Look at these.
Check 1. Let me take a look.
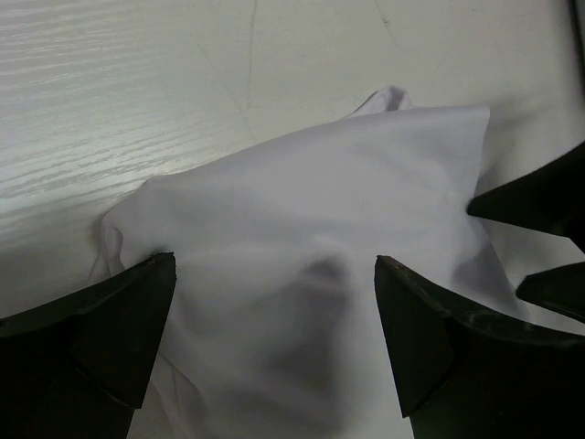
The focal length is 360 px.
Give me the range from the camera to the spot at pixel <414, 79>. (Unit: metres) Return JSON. {"answer_m": 0.242}
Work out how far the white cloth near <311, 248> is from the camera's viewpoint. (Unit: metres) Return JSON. {"answer_m": 0.183}
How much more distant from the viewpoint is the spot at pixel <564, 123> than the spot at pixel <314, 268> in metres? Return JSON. {"answer_m": 0.171}
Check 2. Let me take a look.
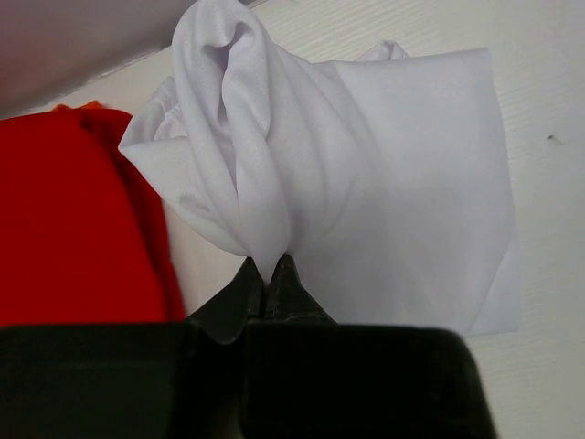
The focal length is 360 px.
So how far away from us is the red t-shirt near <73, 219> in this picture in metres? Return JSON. {"answer_m": 0.245}
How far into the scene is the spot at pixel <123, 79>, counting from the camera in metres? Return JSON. {"answer_m": 0.296}
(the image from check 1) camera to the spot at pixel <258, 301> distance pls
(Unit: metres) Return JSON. {"answer_m": 0.170}
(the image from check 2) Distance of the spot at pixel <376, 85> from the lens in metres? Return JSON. {"answer_m": 0.218}
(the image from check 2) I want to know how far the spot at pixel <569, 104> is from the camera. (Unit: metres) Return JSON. {"answer_m": 0.234}
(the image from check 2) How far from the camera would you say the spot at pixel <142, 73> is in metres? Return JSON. {"answer_m": 0.292}
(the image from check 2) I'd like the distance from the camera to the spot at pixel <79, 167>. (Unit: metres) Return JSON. {"answer_m": 0.242}
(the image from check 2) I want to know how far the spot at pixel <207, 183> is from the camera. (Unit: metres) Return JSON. {"answer_m": 0.134}
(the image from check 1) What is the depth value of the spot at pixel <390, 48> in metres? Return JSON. {"answer_m": 0.230}
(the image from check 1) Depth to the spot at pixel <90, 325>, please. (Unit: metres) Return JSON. {"answer_m": 0.088}
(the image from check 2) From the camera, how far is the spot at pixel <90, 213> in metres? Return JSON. {"answer_m": 0.244}
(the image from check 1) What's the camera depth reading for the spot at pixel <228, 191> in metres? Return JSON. {"answer_m": 0.155}
